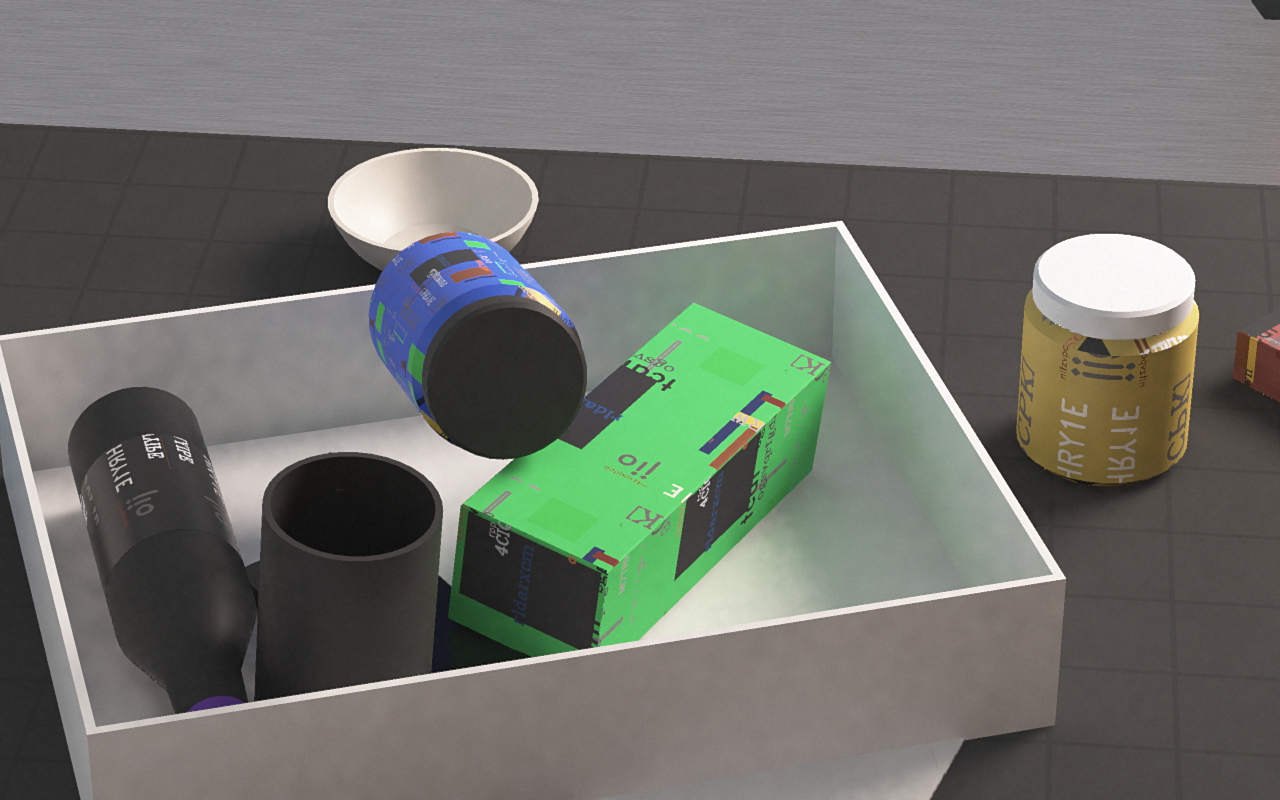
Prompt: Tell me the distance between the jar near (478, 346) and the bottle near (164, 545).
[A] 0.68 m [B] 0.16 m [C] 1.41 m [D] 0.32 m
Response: [B] 0.16 m

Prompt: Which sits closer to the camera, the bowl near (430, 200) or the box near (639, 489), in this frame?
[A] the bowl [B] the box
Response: [B] the box

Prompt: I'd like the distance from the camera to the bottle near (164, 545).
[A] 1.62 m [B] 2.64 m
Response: [A] 1.62 m

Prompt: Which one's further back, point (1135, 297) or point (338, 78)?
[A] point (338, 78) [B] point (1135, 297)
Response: [A] point (338, 78)

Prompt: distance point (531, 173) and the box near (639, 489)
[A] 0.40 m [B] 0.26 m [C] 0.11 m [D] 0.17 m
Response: [A] 0.40 m

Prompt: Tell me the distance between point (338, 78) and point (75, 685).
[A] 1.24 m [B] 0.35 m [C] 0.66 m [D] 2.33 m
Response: [D] 2.33 m

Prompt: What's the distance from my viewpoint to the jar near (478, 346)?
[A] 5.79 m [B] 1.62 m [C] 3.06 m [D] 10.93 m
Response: [B] 1.62 m

